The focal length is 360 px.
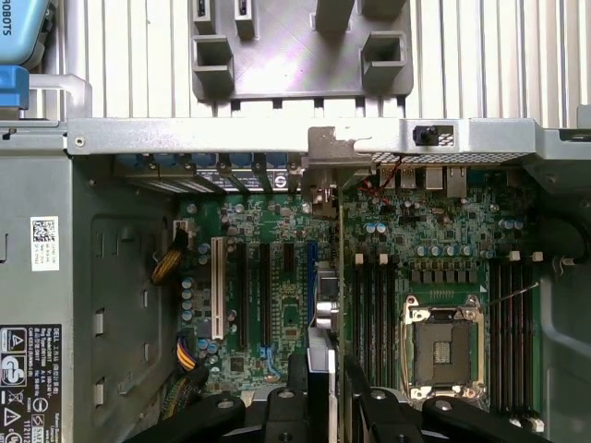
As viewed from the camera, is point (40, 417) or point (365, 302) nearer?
point (40, 417)

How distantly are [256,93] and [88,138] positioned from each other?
199 millimetres

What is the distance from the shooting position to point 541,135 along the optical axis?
18.4 cm

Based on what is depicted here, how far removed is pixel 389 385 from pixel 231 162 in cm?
23.9

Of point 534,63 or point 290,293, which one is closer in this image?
point 290,293

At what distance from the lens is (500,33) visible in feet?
1.15

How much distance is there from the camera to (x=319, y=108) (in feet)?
1.14

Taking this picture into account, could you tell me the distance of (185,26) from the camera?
34.3cm

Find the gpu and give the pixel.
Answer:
[324,314]

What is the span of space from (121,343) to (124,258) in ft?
0.17

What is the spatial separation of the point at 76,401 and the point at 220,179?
0.467 ft

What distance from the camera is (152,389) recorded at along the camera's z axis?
0.885ft

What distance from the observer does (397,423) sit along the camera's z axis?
8.3 centimetres

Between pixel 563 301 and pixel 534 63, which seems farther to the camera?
pixel 534 63

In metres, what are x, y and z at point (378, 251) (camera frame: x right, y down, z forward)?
(0.073, 0.023, 0.319)

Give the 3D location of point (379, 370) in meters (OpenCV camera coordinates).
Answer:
(0.074, 0.128, 0.318)

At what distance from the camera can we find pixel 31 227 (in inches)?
6.64

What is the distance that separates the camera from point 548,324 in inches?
12.63

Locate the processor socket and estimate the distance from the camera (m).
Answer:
[444, 346], 0.321 m
